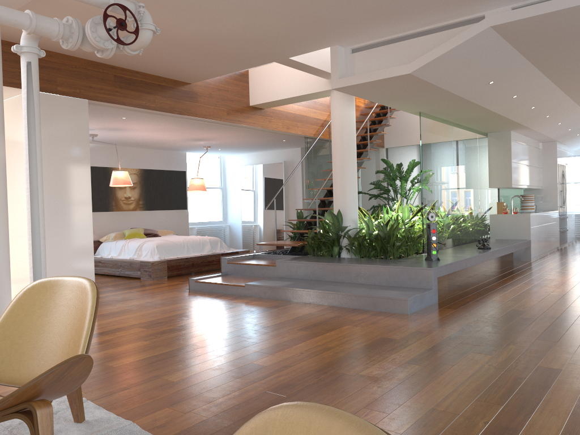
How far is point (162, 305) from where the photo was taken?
5.56 meters

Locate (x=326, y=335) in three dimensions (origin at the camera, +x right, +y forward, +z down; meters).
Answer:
(0.30, 4.06, 0.95)

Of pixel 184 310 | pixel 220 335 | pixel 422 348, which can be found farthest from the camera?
pixel 184 310

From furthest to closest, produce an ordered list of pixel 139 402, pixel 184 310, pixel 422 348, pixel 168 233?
pixel 168 233, pixel 184 310, pixel 422 348, pixel 139 402

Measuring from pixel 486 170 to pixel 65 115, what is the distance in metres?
6.89

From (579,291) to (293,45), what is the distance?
414 cm

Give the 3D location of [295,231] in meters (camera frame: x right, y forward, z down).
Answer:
(0.09, 7.70, 0.22)

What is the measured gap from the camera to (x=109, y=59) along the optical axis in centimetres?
545

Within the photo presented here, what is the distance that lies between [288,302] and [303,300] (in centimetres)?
18

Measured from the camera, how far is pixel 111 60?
5.48 m

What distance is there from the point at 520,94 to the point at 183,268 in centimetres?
551

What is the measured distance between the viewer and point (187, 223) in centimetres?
1115

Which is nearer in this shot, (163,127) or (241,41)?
(241,41)

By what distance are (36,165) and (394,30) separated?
3.39 meters

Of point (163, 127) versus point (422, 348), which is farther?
point (163, 127)

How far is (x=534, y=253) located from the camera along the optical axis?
8.82 m

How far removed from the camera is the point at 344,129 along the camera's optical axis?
654cm

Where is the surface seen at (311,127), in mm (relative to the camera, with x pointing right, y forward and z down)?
(368, 8706, -1556)

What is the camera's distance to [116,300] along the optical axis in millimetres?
5980

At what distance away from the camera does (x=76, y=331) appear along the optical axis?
2230 millimetres

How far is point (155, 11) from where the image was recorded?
4.17 metres

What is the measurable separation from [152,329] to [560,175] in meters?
9.58
